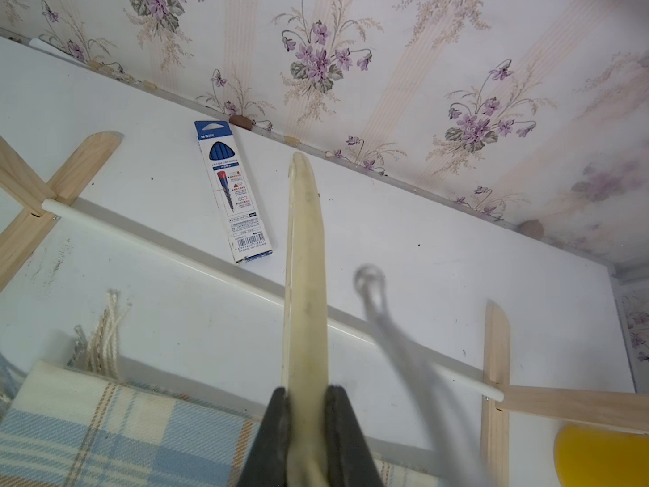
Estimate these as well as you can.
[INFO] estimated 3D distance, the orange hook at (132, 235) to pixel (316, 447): orange hook not visible
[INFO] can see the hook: Y
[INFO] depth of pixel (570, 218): 53.5 centimeters
